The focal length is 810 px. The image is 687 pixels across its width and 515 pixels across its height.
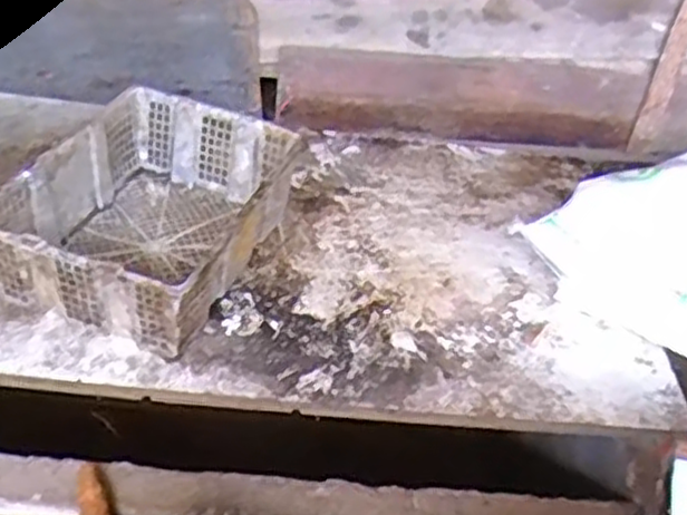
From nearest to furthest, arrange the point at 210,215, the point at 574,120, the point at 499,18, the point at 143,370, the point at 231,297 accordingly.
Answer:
the point at 143,370 → the point at 231,297 → the point at 210,215 → the point at 499,18 → the point at 574,120

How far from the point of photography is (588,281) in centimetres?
136.9

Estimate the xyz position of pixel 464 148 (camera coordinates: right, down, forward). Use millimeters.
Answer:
(272, -244, 1802)

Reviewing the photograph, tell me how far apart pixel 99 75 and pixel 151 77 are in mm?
105

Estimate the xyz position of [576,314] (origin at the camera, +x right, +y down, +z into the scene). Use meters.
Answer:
(0.398, 0.098, 1.370)

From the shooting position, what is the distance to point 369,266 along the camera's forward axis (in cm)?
143.2

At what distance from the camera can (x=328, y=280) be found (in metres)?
1.40

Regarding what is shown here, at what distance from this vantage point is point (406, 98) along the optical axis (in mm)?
1807

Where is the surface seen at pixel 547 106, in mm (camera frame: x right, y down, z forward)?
(465, -345, 1827)

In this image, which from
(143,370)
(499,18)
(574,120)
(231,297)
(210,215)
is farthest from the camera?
(574,120)

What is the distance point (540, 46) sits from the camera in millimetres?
1728

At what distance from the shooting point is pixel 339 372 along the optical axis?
1226 mm

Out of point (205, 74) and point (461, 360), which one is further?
point (205, 74)

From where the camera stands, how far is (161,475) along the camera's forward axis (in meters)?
1.09

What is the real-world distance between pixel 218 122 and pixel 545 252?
0.63m

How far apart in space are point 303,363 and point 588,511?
460mm

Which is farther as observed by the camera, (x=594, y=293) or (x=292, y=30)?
(x=292, y=30)

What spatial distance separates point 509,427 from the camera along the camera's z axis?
118.5 cm

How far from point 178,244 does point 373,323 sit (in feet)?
1.21

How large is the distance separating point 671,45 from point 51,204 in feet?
4.29

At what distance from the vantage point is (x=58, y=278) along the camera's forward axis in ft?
3.81

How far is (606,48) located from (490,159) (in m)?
0.35
